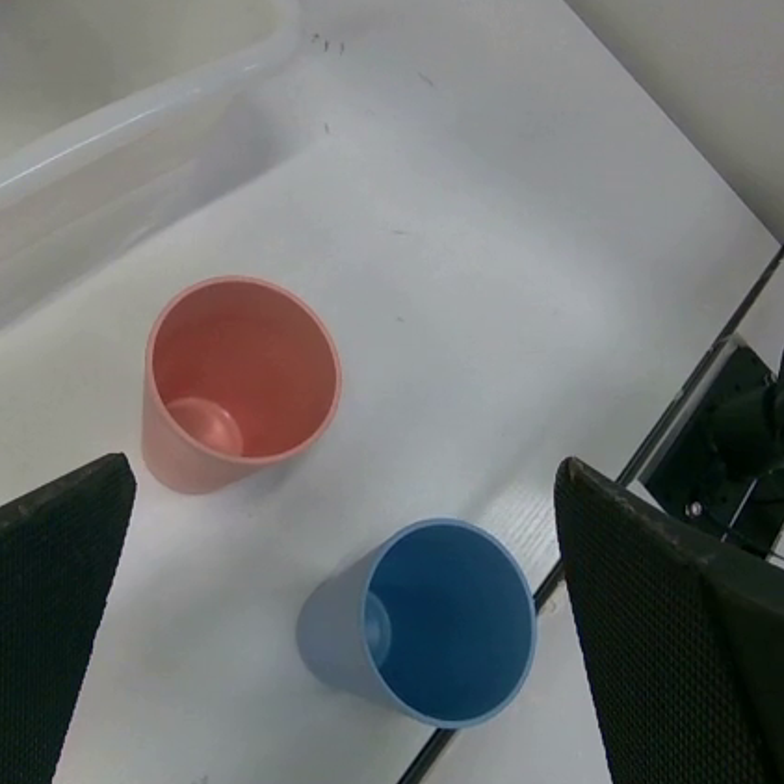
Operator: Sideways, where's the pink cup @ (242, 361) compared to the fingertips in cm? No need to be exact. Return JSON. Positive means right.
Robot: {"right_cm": -6}
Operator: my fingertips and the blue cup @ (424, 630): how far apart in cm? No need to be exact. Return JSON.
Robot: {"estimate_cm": 28}
